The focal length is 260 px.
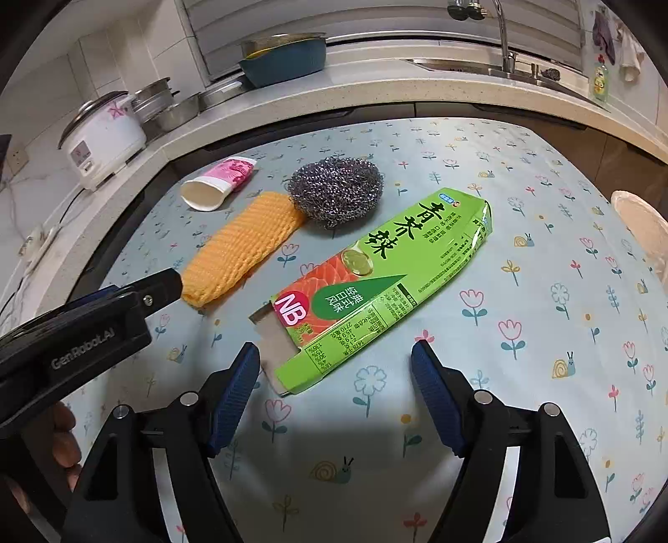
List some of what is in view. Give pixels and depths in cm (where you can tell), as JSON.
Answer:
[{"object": "orange foam net", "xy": [242, 247]}, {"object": "steel wool scourer", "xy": [336, 192], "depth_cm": 17.5}, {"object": "pink paper cup", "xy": [219, 184], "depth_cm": 25.6}, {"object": "flowered tablecloth", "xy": [522, 259], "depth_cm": 14.6}, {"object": "green carton", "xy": [376, 288], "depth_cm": 13.6}]

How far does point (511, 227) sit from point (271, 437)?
0.710 feet

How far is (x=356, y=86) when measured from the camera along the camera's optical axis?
0.33 metres

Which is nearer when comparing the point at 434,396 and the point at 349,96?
the point at 434,396

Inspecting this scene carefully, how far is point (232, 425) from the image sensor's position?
7.7 cm

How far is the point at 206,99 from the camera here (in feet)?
1.91

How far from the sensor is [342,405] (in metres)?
0.12

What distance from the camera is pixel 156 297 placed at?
11.0 centimetres

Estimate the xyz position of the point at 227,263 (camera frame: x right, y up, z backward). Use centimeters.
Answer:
(-8.1, 1.3, -18.1)

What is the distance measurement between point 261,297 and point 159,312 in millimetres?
110

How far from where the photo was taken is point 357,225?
200 millimetres

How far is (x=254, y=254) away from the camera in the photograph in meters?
0.19

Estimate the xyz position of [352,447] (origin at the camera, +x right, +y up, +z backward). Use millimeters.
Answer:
(8, -80, -105)

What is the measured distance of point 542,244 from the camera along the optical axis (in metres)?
0.15

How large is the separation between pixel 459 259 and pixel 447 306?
2.9 centimetres

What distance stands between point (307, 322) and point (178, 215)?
294 millimetres

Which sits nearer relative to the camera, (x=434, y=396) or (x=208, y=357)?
(x=434, y=396)

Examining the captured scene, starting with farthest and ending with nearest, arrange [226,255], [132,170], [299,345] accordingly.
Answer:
[132,170]
[226,255]
[299,345]
